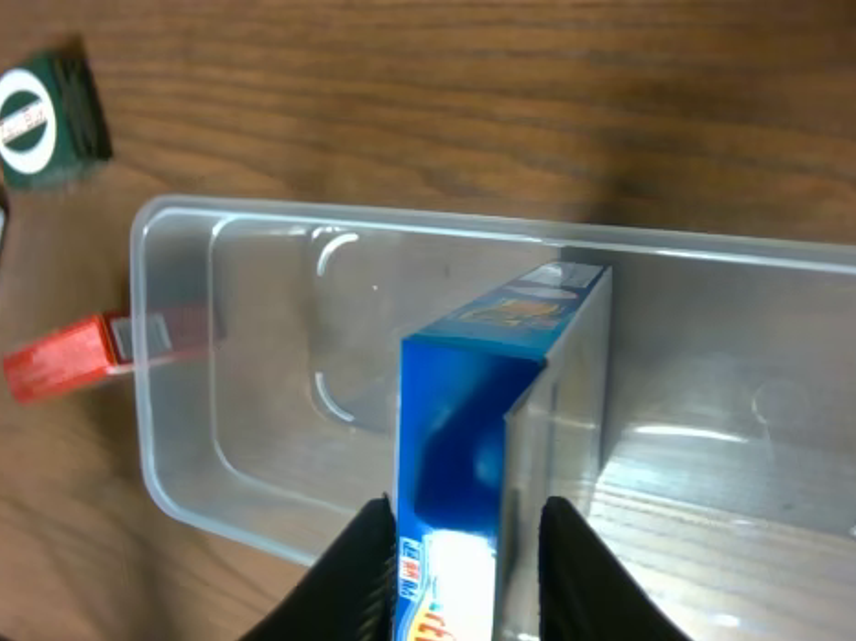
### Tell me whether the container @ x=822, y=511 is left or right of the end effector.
right

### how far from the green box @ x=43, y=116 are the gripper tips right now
14.6 inches

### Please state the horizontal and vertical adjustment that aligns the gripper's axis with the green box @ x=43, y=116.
9.5 inches left and 1.6 inches up

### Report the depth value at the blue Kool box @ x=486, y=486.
3.6 inches

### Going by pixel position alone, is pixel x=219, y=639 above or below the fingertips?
below

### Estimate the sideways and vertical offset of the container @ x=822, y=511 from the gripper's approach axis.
5.7 inches right and 3.9 inches down

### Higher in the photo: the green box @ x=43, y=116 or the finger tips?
the green box @ x=43, y=116

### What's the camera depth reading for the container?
9.6 inches

